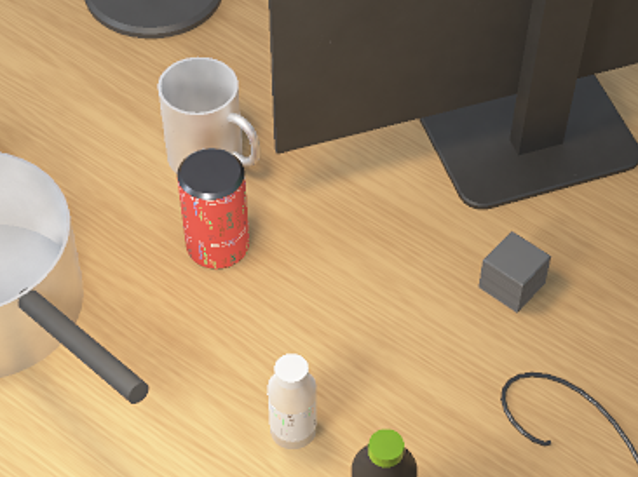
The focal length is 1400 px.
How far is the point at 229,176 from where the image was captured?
1.381m

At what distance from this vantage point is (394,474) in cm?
117.8

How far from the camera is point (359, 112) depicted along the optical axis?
4.736 feet

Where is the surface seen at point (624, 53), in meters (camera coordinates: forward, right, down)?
(1.513, 0.334, -0.203)

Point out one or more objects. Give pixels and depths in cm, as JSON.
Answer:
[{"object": "mug", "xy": [201, 94], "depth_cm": 154.0}, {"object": "block", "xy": [515, 272], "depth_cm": 139.9}, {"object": "can", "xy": [213, 208], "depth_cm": 137.9}]

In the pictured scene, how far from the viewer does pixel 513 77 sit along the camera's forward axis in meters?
1.482

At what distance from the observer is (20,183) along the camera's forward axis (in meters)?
1.432

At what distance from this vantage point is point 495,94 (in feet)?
4.905

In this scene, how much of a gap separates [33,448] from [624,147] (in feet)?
2.355

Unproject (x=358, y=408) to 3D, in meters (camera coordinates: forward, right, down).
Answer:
(1.361, 0.038, 0.166)

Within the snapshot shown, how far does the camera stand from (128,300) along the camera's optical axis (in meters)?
1.440

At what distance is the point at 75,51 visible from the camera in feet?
5.429
